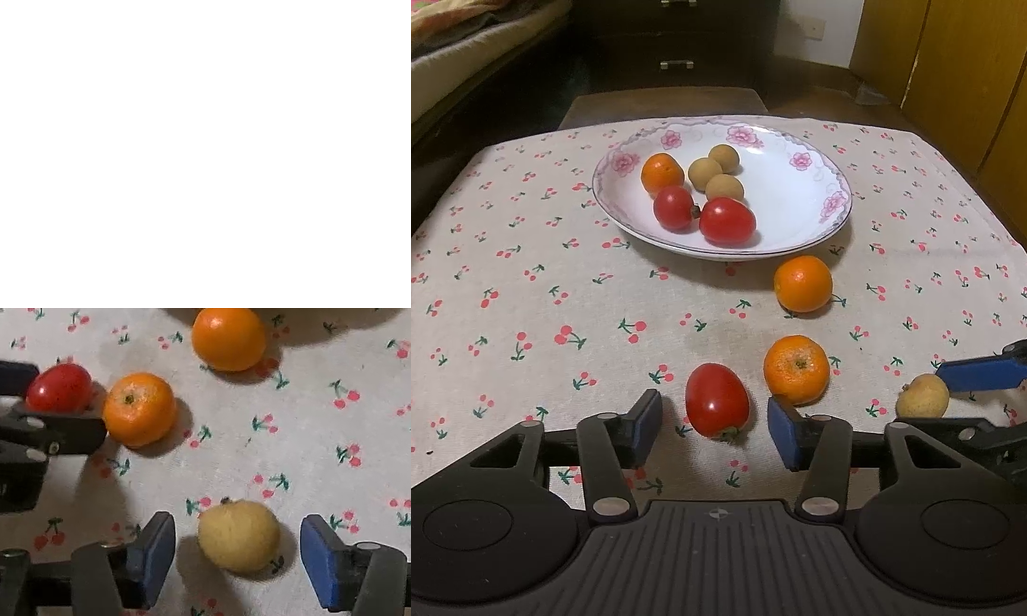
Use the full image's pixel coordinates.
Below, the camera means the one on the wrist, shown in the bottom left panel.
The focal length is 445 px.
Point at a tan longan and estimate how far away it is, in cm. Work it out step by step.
Position in the image: (239, 539)
Endpoints: (197, 538), (281, 538)
Span in the image = 281 − 197 = 84 px
True span ≈ 2.8 cm
Depth = focal length × true span ÷ span in the image = 445 × 2.8 ÷ 84 = 14.8 cm
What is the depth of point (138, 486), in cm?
19.4
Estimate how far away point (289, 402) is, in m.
0.209
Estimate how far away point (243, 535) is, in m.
0.136
